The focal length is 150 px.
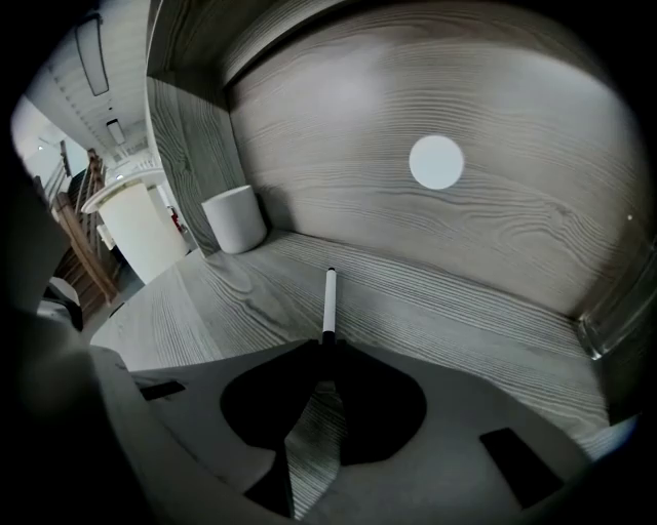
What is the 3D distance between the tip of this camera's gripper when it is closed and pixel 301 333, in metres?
0.019

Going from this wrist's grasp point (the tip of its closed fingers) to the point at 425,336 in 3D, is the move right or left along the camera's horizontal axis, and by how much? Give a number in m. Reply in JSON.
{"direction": "right", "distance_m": 0.081}

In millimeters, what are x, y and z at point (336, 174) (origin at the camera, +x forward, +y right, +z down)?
(161, 9, -98)

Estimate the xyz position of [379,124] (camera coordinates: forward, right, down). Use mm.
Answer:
(107, 45, -122)

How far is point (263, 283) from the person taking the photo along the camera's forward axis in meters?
0.167

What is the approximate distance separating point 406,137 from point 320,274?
0.509 feet

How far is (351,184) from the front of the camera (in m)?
0.158

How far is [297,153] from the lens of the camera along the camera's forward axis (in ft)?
0.556

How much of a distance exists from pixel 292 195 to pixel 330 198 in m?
0.067

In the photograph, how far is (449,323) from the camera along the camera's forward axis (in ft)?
0.342

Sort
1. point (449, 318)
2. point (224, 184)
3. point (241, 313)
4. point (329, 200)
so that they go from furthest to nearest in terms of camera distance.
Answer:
1. point (224, 184)
2. point (329, 200)
3. point (241, 313)
4. point (449, 318)

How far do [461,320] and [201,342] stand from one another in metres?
0.233

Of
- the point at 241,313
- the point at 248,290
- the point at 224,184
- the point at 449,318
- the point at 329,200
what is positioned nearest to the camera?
the point at 449,318

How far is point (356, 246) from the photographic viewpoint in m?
0.203

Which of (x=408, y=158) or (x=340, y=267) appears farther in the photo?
(x=340, y=267)

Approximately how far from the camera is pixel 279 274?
177 mm

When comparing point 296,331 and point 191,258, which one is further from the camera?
point 191,258

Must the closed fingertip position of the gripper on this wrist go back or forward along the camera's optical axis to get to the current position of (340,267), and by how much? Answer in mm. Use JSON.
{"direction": "forward", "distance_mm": 68}

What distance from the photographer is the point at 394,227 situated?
0.517ft

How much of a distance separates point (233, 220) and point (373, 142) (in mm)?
201

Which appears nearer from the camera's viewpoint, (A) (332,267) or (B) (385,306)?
(B) (385,306)

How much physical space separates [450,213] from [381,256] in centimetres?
8.8

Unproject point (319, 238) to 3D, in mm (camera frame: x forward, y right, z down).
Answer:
(231, -13, -35)

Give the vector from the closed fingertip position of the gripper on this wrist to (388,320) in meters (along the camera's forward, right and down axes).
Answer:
(0.011, 0.056, -0.005)

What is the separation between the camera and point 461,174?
94mm

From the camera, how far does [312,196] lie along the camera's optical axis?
0.197 m

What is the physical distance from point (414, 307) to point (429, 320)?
0.057ft
